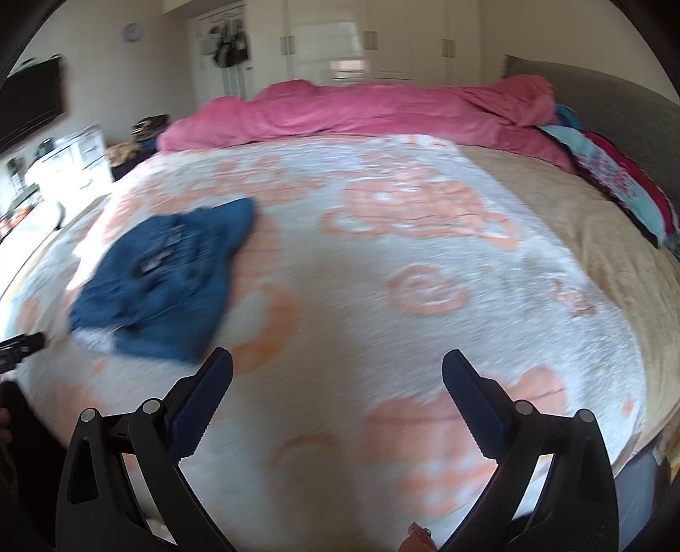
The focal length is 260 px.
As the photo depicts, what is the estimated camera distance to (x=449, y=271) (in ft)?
0.74

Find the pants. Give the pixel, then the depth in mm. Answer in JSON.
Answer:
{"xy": [166, 276], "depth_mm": 194}

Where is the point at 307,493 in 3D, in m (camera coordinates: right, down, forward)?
(-0.017, 0.117, 0.106)

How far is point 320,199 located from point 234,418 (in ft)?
0.95

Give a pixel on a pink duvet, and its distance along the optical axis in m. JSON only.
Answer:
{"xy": [361, 115], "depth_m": 0.678}

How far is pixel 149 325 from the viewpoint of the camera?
17.8 centimetres

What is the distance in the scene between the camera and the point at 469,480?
100 millimetres

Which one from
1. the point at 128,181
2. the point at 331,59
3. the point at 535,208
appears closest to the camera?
the point at 535,208

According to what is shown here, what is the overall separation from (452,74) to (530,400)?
297.1 centimetres

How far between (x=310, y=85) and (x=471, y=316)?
5.437 ft

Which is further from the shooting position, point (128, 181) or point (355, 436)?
point (128, 181)

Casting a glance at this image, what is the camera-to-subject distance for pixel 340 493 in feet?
0.34

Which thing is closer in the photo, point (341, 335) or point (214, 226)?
point (341, 335)

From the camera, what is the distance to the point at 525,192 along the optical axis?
15.27 inches

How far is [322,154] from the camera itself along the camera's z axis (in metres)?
0.52

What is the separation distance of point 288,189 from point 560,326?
39.2cm

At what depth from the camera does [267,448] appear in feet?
0.41

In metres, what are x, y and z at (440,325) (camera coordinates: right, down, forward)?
(0.075, 0.034, 0.178)

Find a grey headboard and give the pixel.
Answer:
(616, 102)

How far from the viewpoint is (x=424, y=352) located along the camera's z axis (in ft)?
0.53
